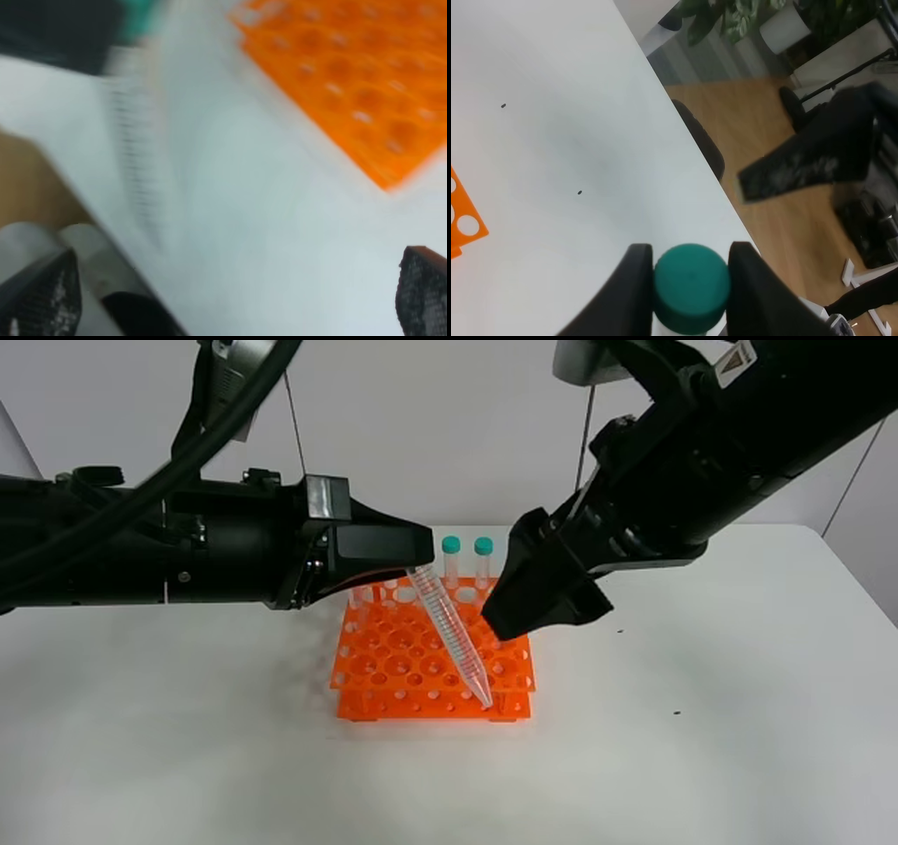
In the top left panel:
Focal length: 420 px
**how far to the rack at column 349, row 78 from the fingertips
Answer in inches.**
My estimate: 10.6 inches.

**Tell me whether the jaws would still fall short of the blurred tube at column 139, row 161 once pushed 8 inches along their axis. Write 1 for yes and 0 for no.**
1

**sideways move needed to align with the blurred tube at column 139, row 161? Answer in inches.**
Approximately 3.2 inches left.

